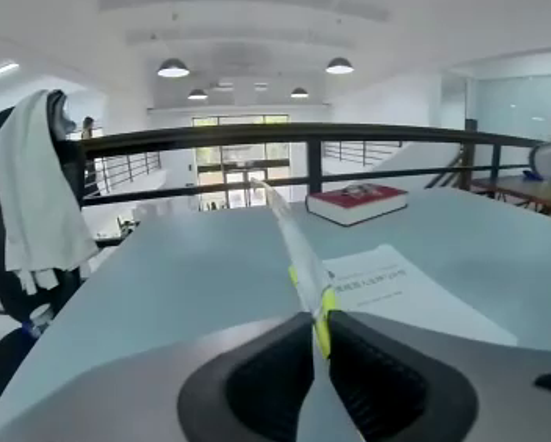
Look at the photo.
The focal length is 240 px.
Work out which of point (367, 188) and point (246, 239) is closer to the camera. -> Point (246, 239).
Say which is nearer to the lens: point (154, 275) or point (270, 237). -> Point (154, 275).
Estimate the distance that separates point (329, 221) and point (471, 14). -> About 4.30 meters.
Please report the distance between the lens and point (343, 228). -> About 0.55 meters.
